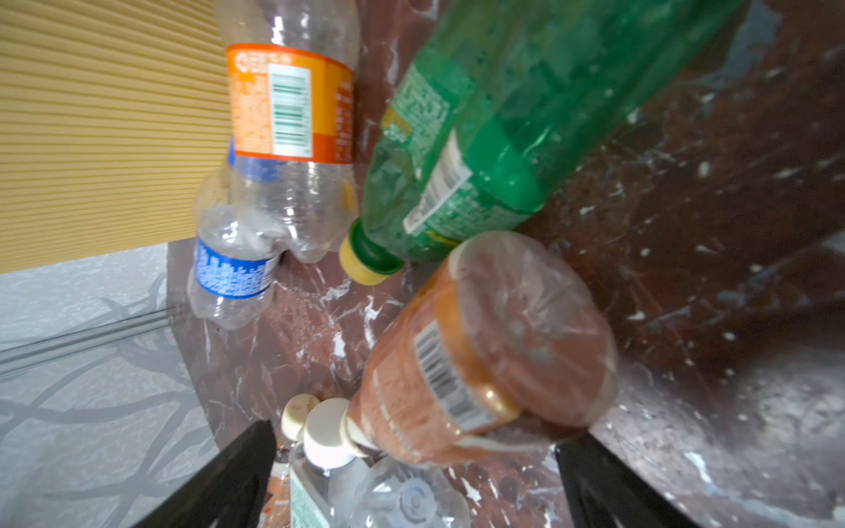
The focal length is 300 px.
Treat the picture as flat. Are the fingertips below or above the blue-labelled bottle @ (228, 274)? below
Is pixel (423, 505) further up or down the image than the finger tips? down
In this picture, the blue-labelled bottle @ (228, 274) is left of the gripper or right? left
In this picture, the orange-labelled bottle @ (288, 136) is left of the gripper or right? left
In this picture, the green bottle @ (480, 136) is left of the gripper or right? right
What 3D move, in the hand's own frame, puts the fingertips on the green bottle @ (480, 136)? right by 0.019 m, up by 0.081 m, forward by 0.021 m
